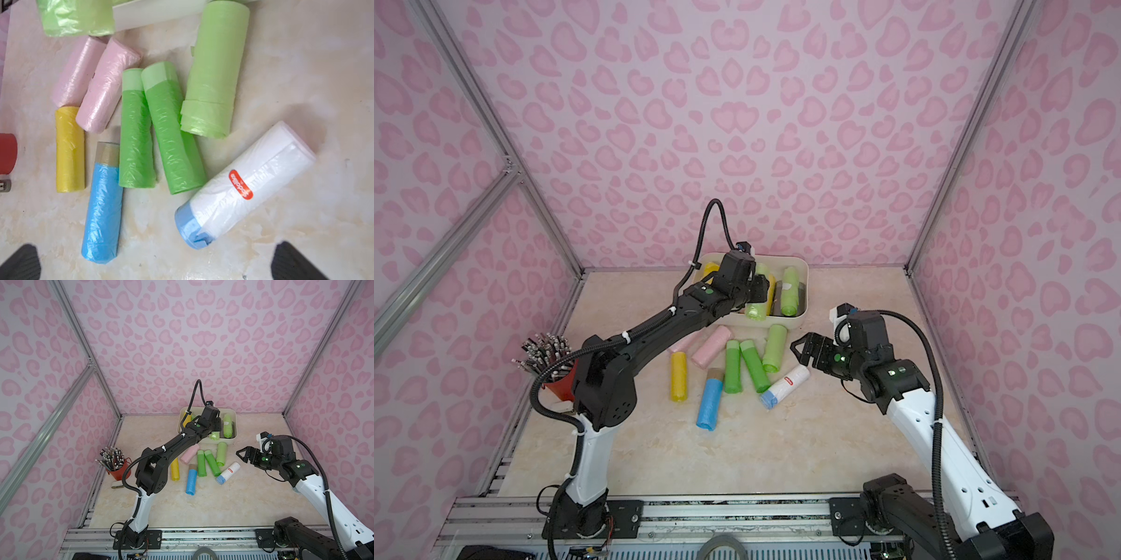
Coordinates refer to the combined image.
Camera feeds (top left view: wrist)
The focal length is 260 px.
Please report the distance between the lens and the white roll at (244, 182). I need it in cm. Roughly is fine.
24 cm.
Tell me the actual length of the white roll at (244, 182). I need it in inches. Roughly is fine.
6 in.
